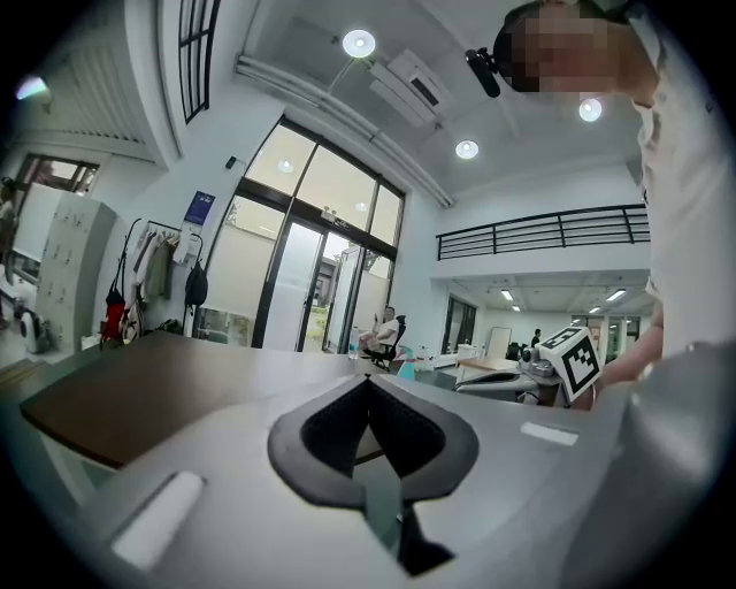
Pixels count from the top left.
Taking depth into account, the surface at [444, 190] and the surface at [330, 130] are 3.42 m apart.
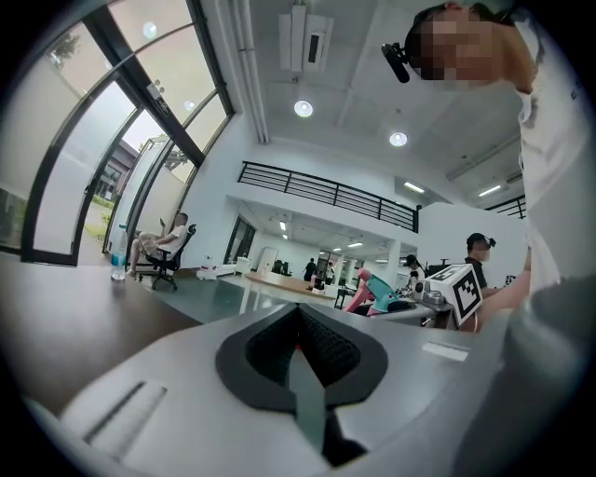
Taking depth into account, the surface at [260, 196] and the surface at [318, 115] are 3.07 m apart.
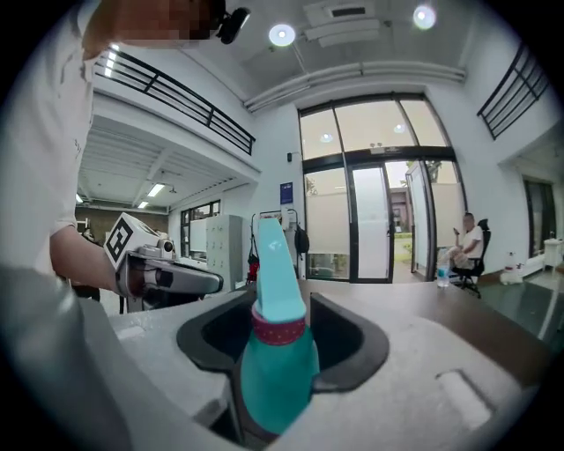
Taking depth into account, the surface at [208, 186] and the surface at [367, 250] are 4.31 m apart.
